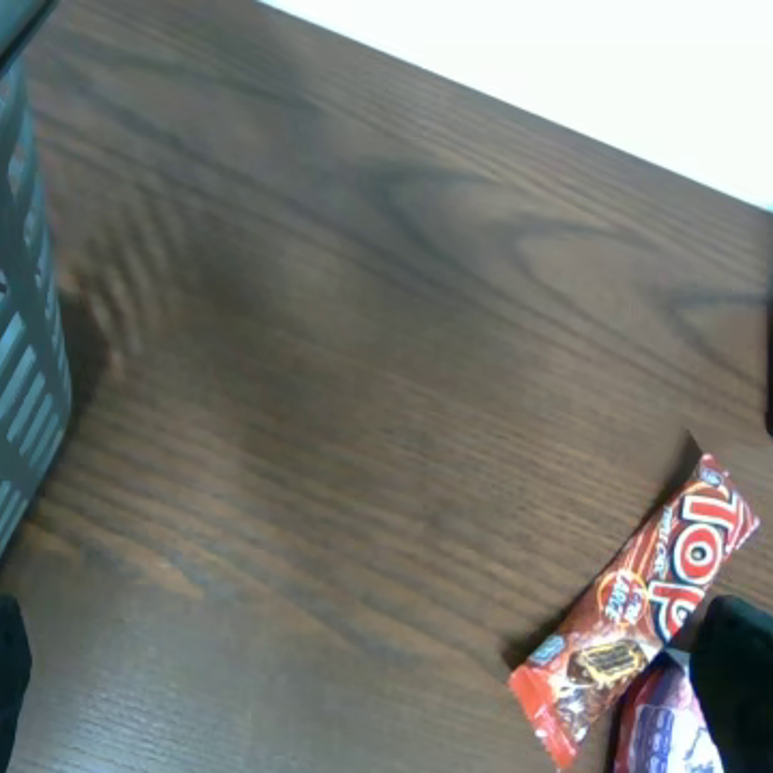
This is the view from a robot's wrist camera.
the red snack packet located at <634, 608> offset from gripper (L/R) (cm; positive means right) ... 13.8
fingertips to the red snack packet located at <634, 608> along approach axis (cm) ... 19.3
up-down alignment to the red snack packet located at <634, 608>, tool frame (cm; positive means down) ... 18.0
